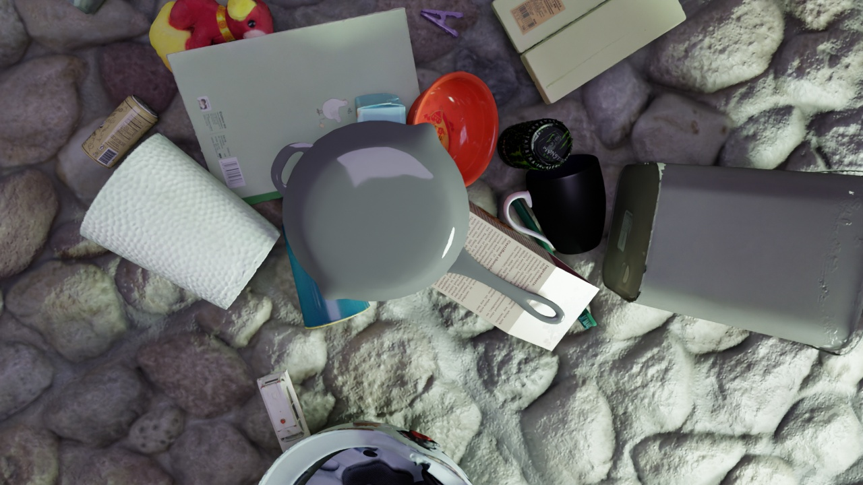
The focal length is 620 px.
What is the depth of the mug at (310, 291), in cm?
70.7
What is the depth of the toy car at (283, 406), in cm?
73.9
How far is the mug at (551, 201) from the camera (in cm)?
71.8
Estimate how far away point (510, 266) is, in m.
0.683
